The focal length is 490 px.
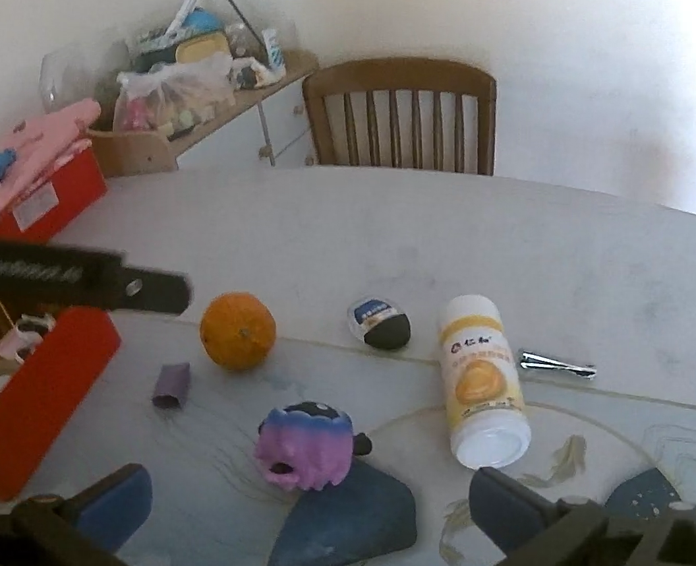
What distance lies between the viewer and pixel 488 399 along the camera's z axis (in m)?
0.242

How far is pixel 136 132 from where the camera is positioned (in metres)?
0.711

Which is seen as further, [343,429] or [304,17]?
[304,17]

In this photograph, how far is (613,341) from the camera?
321 mm

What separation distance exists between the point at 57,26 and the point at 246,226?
712 mm

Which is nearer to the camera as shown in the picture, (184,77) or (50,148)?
(50,148)

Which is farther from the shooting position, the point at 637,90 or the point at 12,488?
the point at 637,90

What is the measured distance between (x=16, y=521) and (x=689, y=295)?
0.456 metres

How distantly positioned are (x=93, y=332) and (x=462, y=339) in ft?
0.926

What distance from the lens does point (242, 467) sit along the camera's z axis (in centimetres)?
27.6

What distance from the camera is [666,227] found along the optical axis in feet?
1.422

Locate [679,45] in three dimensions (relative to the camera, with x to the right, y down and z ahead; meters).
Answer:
(0.737, -0.559, 0.813)

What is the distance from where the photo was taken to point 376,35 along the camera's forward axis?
42.34 inches

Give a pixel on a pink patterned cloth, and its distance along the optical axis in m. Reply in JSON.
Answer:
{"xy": [40, 150], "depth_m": 0.539}

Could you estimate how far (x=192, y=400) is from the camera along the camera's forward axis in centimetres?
32.7

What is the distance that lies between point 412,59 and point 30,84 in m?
0.800

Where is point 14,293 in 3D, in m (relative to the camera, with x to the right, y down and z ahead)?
(-0.102, 0.000, 0.127)

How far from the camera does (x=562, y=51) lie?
0.945 metres
